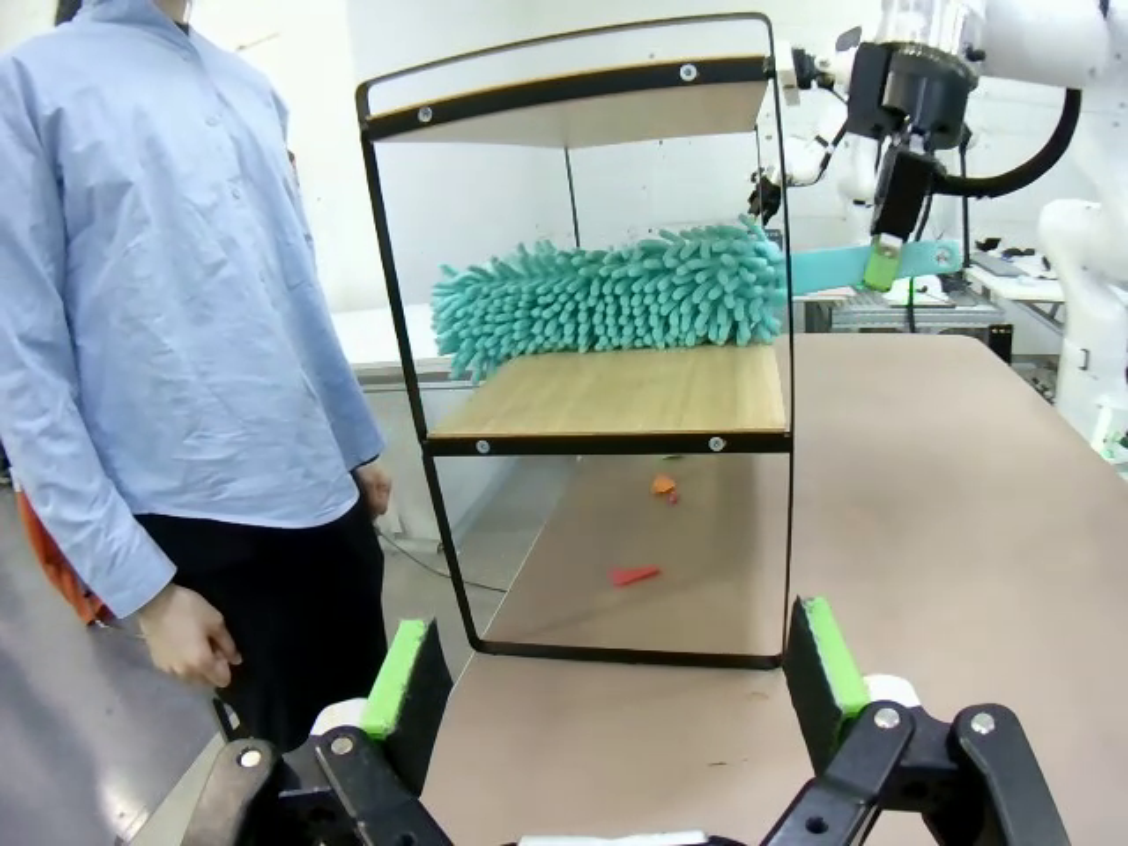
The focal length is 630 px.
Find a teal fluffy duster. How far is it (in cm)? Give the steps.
Location: (707, 282)
Edge pixels: (435, 320), (784, 276)
Size in the image = √((784 − 435)² + (320 − 276)²) = 352 px
Real size ≈ 24.8 cm
Depth = focal length × real size / size in the image = 630 × 24.8 / 352 = 44.4 cm
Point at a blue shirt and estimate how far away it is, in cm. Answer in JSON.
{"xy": [178, 383], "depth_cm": 46.3}
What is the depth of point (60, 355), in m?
0.379
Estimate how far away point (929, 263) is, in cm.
38.2
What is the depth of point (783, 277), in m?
0.395
